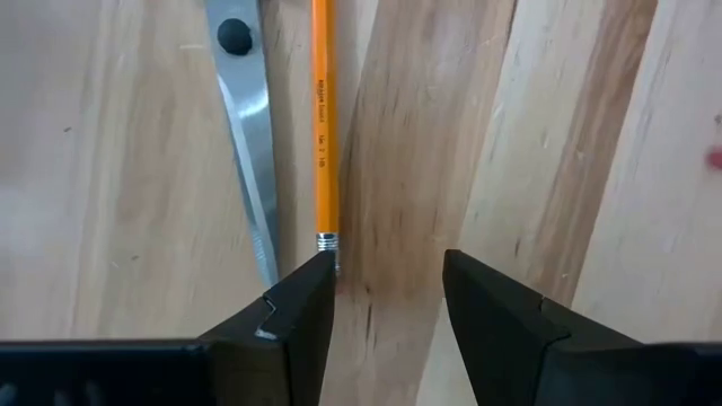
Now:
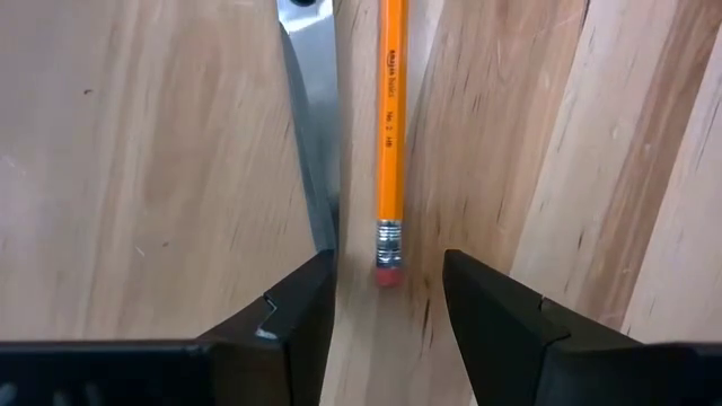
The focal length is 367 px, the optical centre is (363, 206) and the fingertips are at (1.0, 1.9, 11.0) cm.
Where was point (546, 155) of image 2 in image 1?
[478, 166]
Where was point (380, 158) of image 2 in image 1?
[316, 177]
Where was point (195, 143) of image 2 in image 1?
[157, 168]
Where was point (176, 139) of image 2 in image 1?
[141, 165]
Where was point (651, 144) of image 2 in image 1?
[584, 152]
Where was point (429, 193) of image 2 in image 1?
[366, 207]
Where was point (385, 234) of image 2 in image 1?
[323, 245]
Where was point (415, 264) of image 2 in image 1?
[355, 272]
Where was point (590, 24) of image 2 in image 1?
[515, 40]
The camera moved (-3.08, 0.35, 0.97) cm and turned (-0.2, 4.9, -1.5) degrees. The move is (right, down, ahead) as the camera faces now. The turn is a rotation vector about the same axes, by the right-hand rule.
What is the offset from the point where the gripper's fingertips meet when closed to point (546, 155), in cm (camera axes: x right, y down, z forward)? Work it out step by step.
Same point in image 1: (478, 166)
Lens distortion: small
With the camera's turn undone = (478, 166) rotated by (0.2, -4.9, 1.5) degrees = (445, 168)
Parallax in x = 445 − 546 = -101 px
Pixels from centre = 445 − 363 = 82 px
Depth = (focal length × move right − pixels from centre × move ahead) ÷ parallax = (367 × (-3.08) − 82 × 0.97) ÷ (-101) = (-1130.36 − 79.54) ÷ (-101) = -1209.9 ÷ (-101) = 12.0 cm
Right of the camera = (x − centre x) × depth ÷ focal length = (546 − 363) × 12.0 ÷ 367 = 6.0 cm
Down from the camera = (y − centre y) × depth ÷ focal length = (155 − 206) × 12.0 ÷ 367 = -1.7 cm
Offset = (right, down, depth) − fingertips = (6.0, -1.7, 12.0) − (1.0, 1.9, 11.0) = (5.0, -3.6, 1.0) cm
Between the fingers? no
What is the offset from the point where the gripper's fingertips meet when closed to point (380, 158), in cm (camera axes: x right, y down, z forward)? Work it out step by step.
Same point in image 1: (316, 177)
Lens distortion: small
With the camera's turn undone = (316, 177) rotated by (0.2, -4.9, 1.5) degrees = (284, 174)
Parallax in x = 284 − 380 = -96 px
Pixels from centre = 284 − 363 = -79 px
Depth = (focal length × move right − pixels from centre × move ahead) ÷ parallax = (367 × (-3.08) − (-79) × 0.97) ÷ (-96) = (-1130.36 − (-76.63)) ÷ (-96) = -1053.73 ÷ (-96) = 11.0 cm
Right of the camera = (x − centre x) × depth ÷ focal length = (380 − 363) × 11.0 ÷ 367 = 0.5 cm
Down from the camera = (y − centre y) × depth ÷ focal length = (158 − 206) × 11.0 ÷ 367 = -1.4 cm
Offset = (right, down, depth) − fingertips = (0.5, -1.4, 11.0) − (1.0, 1.9, 11.0) = (-0.5, -3.3, 0.0) cm
Between the fingers? no
